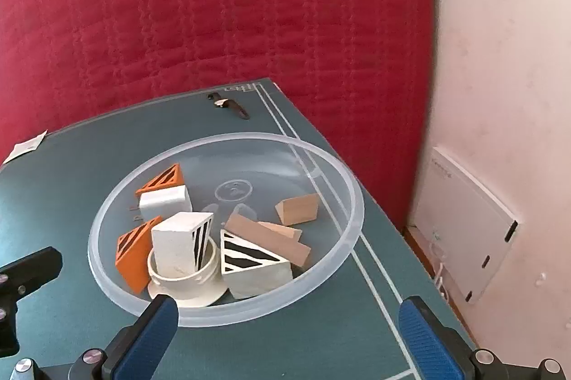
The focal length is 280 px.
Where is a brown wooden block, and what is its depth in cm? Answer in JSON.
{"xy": [239, 226], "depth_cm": 18.4}
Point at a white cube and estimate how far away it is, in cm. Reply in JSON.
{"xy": [181, 236], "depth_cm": 16.5}
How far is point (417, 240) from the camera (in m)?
0.981
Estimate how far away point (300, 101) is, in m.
0.686
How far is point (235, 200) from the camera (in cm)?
26.0
